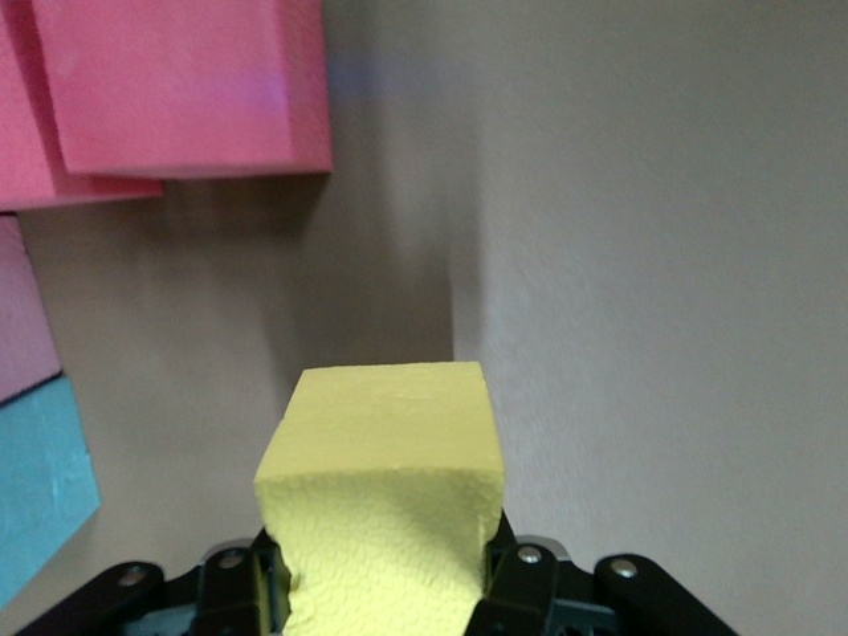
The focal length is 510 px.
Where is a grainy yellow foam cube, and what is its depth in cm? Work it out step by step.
Pixel: (380, 471)
Opposite edges: (257, 499), (501, 499)
Size in pixels = 501 − 257 = 244 px
Real size ≈ 5.5 cm
Depth = focal length × real size ÷ size in pixels = 510 × 5.5 ÷ 244 = 11.5 cm
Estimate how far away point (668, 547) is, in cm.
22.9
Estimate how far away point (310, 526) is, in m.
0.116
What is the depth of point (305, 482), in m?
0.113
